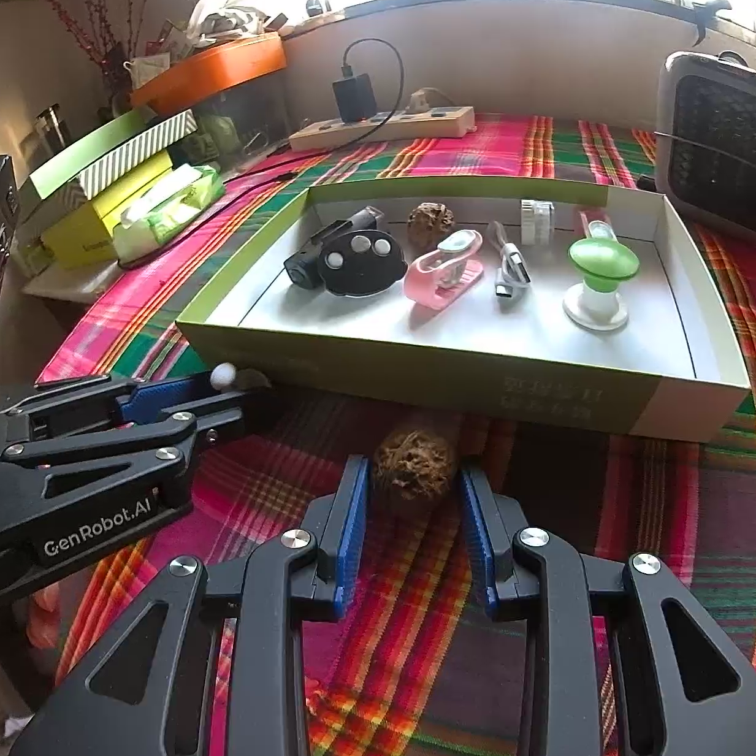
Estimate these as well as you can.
What's the grasp width for the brown ball seen at (413, 465)?
[A] 1.8 inches
[B] 1.0 inches

[B]

Roughly how far is the brown ball seen at (413, 465) from the box seen at (665, 376) in the actual scene?
[A] 10.7 inches
[B] 1.8 inches
[C] 3.2 inches
[D] 5.9 inches

[C]

The brown ball seen at (413, 465) — depth?
[A] 3.0 inches
[B] 6.1 inches
[C] 4.3 inches

[C]

